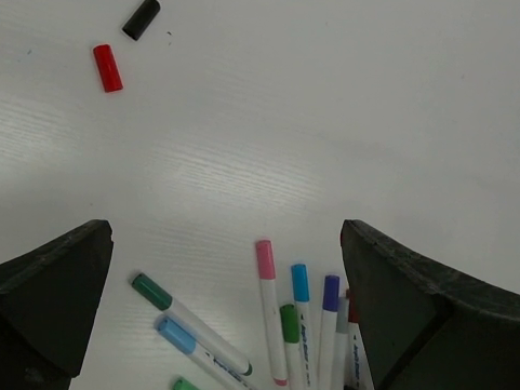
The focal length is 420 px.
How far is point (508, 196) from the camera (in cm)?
48.5
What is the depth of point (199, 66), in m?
0.318
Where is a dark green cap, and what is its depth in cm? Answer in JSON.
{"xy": [152, 291], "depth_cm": 30.0}
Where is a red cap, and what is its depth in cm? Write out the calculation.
Position in the image: (106, 67)
Endpoints: (100, 44), (114, 91)
Size in pixels = √((114 - 100)² + (91 - 44)²) = 49 px
Physical size ≈ 3.2 cm
Distance from the camera = focal length × physical size / size in pixels = 420 × 3.2 / 49 = 27.4 cm
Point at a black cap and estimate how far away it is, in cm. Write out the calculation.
Position in the image: (141, 17)
Endpoints: (128, 35), (156, 0)
Size in pixels = √((156 - 128)² + (35 - 0)²) = 45 px
Physical size ≈ 3.2 cm
Distance from the camera = focal length × physical size / size in pixels = 420 × 3.2 / 45 = 29.9 cm
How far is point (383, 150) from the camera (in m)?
0.400
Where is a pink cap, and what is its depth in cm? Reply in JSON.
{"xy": [266, 260], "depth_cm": 34.1}
